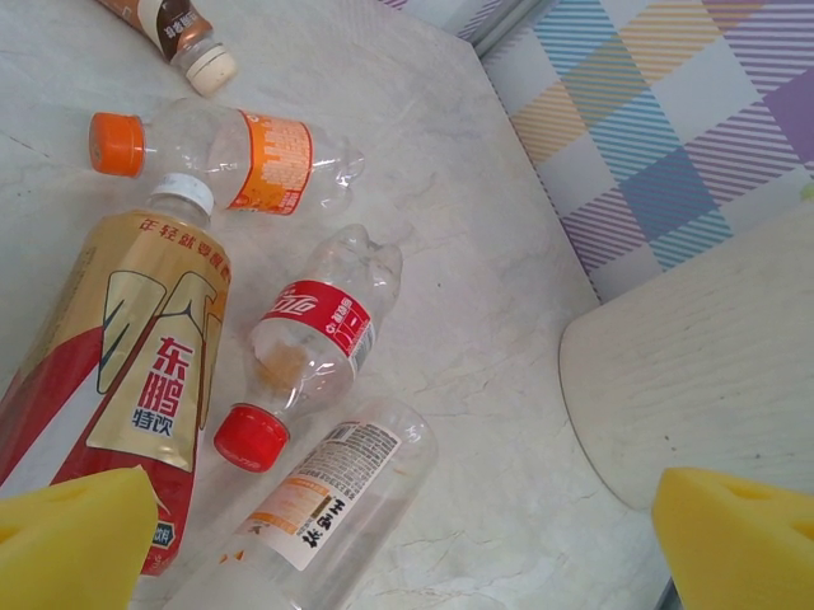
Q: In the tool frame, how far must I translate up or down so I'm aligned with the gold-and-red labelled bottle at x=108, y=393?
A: Go 2.9 cm down.
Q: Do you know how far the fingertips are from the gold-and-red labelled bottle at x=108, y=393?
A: I'd put it at 12.7 cm.
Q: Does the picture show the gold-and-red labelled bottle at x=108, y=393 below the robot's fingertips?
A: No.
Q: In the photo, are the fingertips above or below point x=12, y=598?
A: In the photo, the fingertips are above point x=12, y=598.
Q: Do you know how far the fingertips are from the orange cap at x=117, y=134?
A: I'd put it at 23.5 cm.
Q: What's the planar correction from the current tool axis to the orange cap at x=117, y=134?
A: The gripper should go 13.8 cm left and 4.2 cm up.
